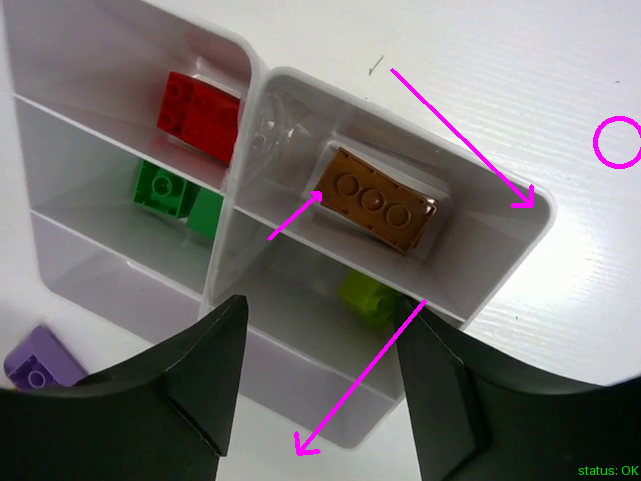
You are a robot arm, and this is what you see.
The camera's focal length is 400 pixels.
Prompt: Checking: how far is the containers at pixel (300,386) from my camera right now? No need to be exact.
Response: It's roughly 23 cm from the lens.

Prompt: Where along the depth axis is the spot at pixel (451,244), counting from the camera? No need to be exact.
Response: That's 21 cm.

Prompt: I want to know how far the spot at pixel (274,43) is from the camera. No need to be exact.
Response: Roughly 24 cm from the viewpoint.

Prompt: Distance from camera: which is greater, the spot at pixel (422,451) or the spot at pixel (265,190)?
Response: That's the spot at pixel (265,190).

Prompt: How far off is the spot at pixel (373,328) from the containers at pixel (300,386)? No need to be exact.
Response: About 6 cm.

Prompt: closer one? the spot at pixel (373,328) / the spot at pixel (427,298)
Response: Looks like the spot at pixel (427,298).

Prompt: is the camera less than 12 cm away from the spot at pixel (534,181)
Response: Nope.

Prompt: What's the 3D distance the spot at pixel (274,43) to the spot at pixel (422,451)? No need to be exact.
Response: The distance is about 23 cm.

